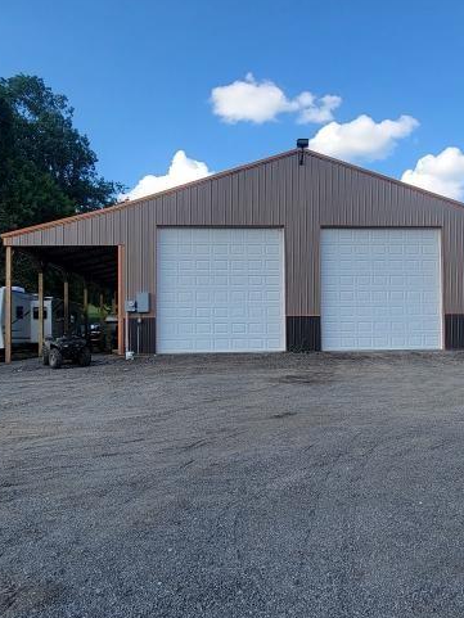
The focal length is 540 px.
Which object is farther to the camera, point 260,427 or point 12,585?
point 260,427

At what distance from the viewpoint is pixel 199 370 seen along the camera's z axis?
11.8 m

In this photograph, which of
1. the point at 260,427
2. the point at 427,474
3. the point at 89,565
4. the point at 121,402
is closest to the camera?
the point at 89,565

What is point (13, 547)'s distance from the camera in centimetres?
310

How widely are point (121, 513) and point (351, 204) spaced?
12685 millimetres

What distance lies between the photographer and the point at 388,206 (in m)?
14.8

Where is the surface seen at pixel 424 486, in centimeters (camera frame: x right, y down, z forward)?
(144, 132, 387)

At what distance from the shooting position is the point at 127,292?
14715 mm

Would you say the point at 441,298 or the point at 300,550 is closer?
the point at 300,550

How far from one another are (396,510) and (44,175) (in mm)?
30370

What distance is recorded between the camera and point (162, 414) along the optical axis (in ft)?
23.1

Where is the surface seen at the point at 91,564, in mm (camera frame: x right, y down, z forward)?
(-708, 1326, 2858)

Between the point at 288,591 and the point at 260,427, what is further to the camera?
the point at 260,427

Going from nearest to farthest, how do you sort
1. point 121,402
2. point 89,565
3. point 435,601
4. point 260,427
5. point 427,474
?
point 435,601
point 89,565
point 427,474
point 260,427
point 121,402

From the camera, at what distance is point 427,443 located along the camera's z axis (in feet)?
16.7

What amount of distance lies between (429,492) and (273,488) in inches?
44.4

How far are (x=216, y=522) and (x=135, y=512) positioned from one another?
0.58 metres

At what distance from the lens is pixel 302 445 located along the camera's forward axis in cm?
517

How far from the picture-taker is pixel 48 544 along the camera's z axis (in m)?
3.14

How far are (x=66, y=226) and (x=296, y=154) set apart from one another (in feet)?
21.6

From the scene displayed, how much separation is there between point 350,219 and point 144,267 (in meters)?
5.80

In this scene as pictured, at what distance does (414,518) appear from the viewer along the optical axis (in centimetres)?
327

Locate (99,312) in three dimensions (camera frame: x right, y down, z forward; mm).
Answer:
(-6931, 246, 29740)
